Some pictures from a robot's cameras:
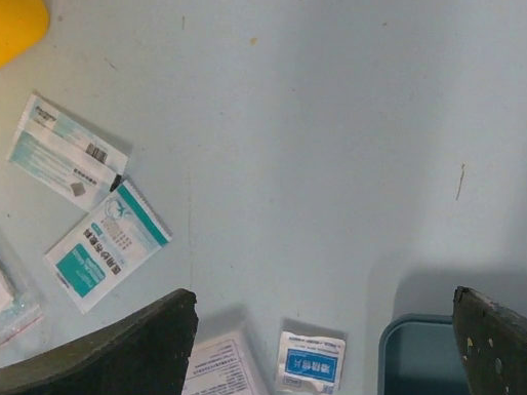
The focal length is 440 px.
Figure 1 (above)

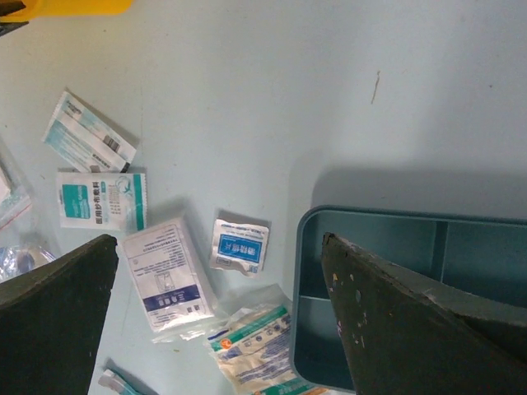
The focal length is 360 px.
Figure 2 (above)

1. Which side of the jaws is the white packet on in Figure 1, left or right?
Left
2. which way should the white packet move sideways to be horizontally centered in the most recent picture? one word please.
Right
